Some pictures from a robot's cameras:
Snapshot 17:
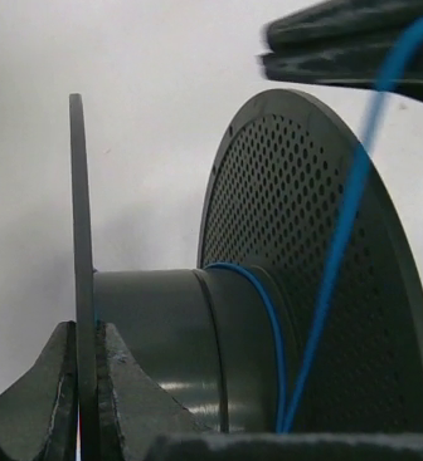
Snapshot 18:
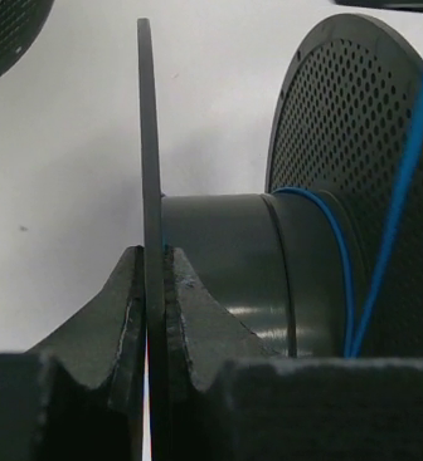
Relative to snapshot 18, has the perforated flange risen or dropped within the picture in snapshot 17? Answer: Dropped
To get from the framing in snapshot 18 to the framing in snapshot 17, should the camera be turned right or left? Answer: Right
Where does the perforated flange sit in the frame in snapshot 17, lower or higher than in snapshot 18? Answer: Lower
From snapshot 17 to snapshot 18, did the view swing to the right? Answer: No
